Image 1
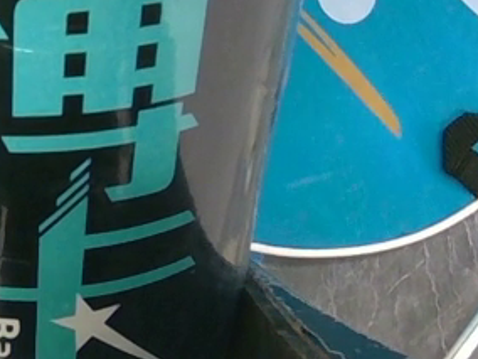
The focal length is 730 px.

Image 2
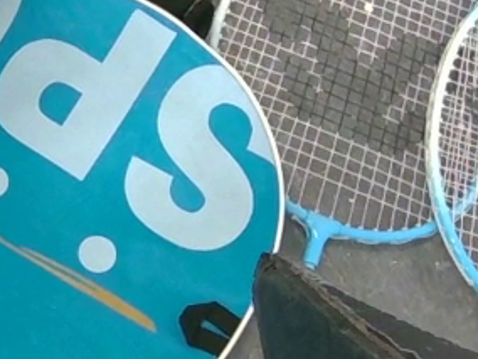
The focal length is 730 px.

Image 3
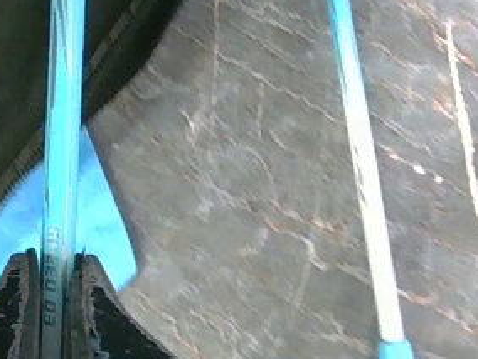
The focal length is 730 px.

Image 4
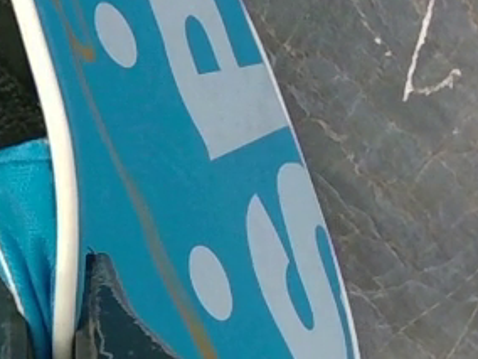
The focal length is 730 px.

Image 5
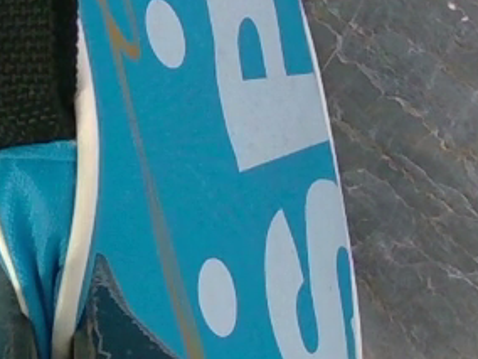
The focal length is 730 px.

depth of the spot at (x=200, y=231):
17.8 cm
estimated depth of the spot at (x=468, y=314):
32.5 cm
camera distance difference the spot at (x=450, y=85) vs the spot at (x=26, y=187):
22.3 cm
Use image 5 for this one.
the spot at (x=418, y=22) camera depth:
32.3 cm
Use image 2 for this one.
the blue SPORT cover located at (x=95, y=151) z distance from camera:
40.7 cm
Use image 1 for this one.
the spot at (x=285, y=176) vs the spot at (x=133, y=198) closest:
the spot at (x=133, y=198)
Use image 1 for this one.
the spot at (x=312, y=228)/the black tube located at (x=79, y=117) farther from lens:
the spot at (x=312, y=228)
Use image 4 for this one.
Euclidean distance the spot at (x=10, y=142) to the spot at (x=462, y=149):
26.9 cm
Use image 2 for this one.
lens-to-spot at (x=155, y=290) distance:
39.4 cm
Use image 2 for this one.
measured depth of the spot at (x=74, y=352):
37.2 cm
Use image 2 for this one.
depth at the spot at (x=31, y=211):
39.0 cm
